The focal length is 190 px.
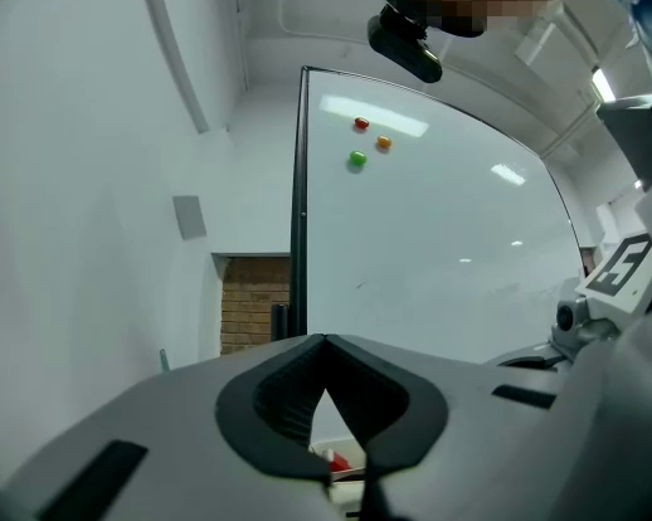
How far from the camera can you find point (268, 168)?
1.038 meters

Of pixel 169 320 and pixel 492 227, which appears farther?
pixel 169 320

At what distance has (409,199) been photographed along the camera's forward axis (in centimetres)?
28.0

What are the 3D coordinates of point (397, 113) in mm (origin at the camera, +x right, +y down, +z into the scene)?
(164, -330, 345)

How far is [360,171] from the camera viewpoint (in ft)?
0.907

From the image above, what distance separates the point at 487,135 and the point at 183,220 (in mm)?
1273

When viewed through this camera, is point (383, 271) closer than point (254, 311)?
Yes

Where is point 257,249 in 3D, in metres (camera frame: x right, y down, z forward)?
(-0.344, -0.051, 0.918)

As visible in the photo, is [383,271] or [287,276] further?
[287,276]

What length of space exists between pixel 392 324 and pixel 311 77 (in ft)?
1.773

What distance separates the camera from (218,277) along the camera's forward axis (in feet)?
3.075

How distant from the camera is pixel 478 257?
0.913 feet

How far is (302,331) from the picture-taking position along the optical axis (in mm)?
203

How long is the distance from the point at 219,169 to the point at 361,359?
45.99 inches

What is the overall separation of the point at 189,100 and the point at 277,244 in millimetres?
913

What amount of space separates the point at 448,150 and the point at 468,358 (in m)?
0.412

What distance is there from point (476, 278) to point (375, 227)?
0.637 feet

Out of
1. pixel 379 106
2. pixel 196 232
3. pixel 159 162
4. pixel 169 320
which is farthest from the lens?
pixel 196 232

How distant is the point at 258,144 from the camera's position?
1.074 meters

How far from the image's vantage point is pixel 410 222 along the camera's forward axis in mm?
269

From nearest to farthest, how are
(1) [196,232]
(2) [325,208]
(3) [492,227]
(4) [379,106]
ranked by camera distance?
(2) [325,208]
(3) [492,227]
(4) [379,106]
(1) [196,232]

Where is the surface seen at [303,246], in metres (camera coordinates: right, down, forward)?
(-0.027, -0.018, 0.229)

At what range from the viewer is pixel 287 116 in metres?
1.175
